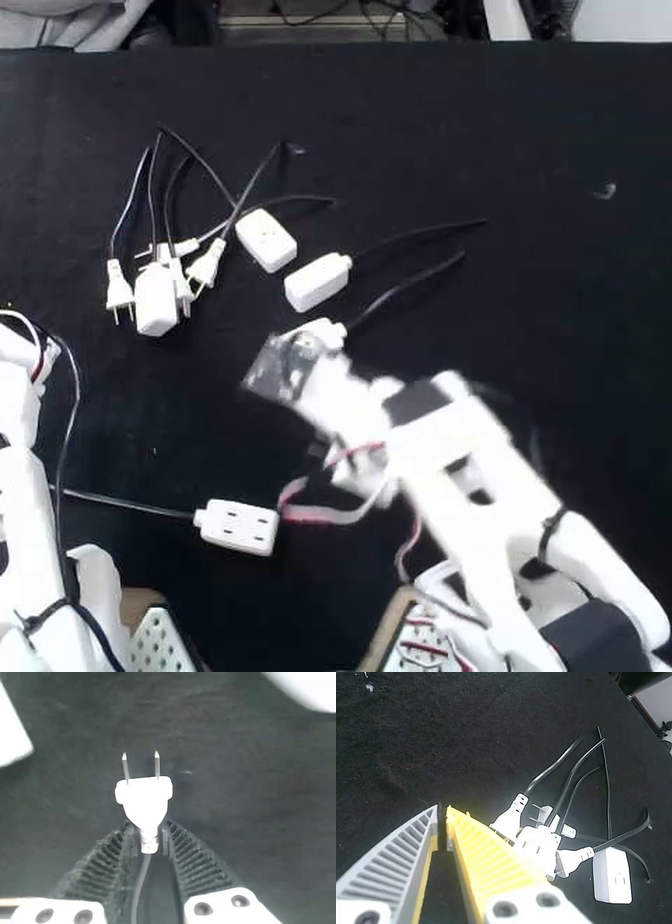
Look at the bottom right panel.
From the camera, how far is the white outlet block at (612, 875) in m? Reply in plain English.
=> Looks like 0.251 m.
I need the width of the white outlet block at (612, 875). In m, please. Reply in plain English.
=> Roughly 0.033 m.
